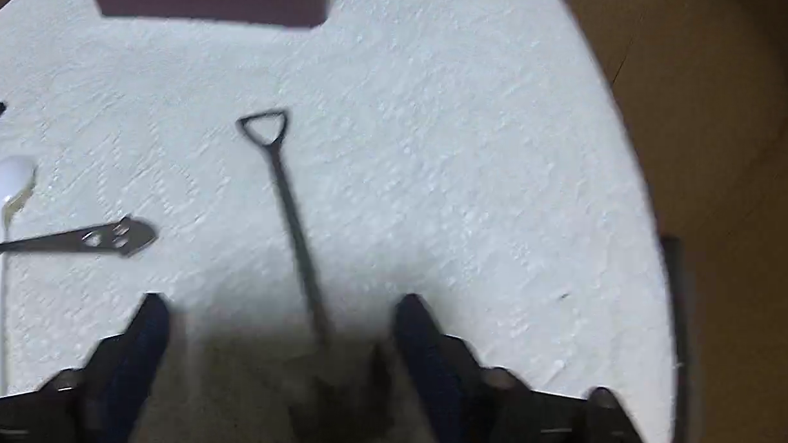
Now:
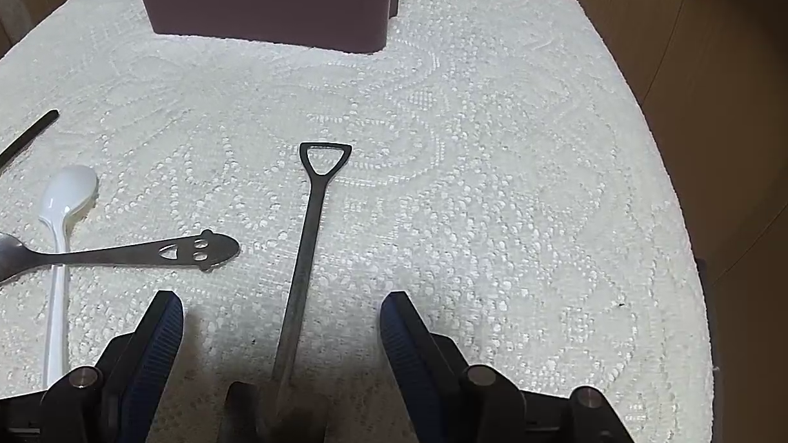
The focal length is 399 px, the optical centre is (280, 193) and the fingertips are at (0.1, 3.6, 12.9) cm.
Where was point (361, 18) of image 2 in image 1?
out of view
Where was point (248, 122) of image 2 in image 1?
[176, 105]
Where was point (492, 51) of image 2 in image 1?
[439, 25]
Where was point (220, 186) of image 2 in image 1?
[144, 171]
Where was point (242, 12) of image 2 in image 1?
out of view
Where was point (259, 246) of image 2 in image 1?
[177, 230]
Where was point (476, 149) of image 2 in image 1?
[408, 128]
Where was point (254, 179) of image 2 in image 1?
[177, 163]
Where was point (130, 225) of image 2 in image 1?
[59, 213]
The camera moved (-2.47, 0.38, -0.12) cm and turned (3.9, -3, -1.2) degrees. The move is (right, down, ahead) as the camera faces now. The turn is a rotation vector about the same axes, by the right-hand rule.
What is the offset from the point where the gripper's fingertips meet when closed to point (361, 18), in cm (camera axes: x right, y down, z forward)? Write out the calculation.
In image 1: out of view, so can't triangulate
Depth ~ 21.0 cm
Right of the camera ~ 4.6 cm
Down from the camera ~ -10.1 cm
From the fingertips = (right, down, depth) - fingertips = (4.6, -10.1, 21.0) - (0.1, 3.6, 12.9) = (4.5, -13.7, 8.1) cm
Between the fingers? no
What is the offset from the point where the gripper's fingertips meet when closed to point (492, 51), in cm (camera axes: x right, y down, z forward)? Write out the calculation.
In image 1: (439, 25)
Lens distortion: too large to triangulate
Depth ~ 22.0 cm
Right of the camera ~ 13.7 cm
Down from the camera ~ -9.2 cm
From the fingertips = (right, down, depth) - fingertips = (13.7, -9.2, 22.0) - (0.1, 3.6, 12.9) = (13.6, -12.8, 9.1) cm
Between the fingers? no
